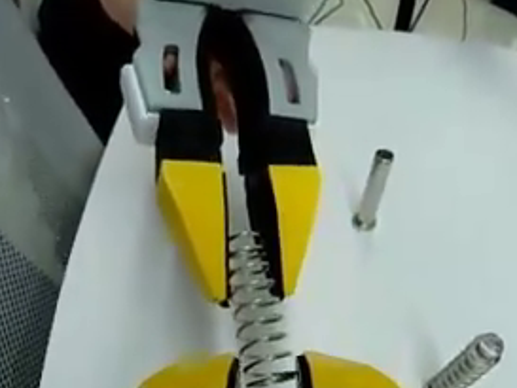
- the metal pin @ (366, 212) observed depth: 9.7 inches.
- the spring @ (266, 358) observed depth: 4.8 inches.
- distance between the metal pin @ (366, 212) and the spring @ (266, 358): 5.7 inches.
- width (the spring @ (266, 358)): 0.6 inches.
